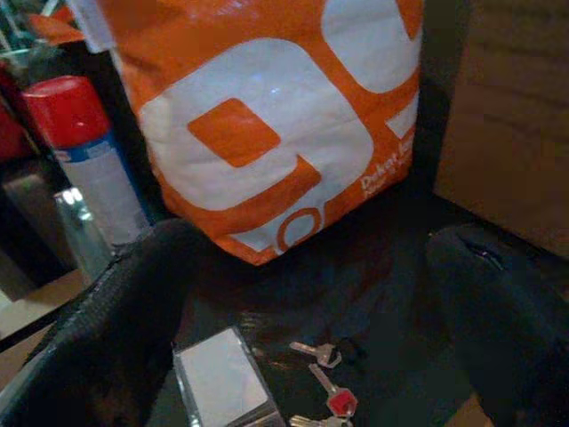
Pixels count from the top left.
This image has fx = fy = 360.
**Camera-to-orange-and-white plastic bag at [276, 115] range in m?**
0.310 meters

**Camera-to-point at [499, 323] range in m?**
0.069 meters

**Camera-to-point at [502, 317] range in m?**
0.068 meters

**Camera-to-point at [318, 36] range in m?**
0.291 meters

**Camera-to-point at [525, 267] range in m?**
0.072 meters

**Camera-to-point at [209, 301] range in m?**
0.388 meters

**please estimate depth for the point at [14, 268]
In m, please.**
0.867 meters

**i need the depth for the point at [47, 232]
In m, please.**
0.863 meters

